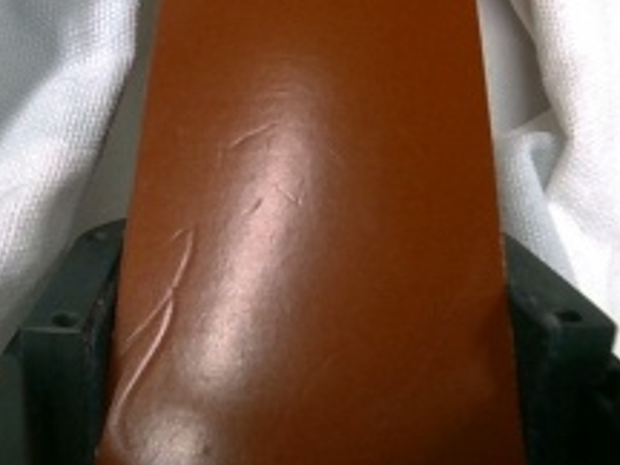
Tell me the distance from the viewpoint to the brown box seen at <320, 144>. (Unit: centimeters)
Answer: Roughly 8.5 centimeters.
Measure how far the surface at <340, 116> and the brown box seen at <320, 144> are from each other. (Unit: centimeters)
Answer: Roughly 0.5 centimeters.
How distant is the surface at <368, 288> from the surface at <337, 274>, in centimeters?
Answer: Roughly 0.4 centimeters.
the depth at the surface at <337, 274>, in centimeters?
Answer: Roughly 7.8 centimeters.
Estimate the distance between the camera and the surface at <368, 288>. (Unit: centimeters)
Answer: Roughly 7.8 centimeters.
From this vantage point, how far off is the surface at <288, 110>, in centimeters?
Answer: Roughly 8.6 centimeters.
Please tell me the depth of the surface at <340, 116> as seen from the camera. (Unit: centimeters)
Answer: Roughly 8.6 centimeters.
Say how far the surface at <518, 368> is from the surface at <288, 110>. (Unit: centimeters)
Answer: Roughly 4.4 centimeters.
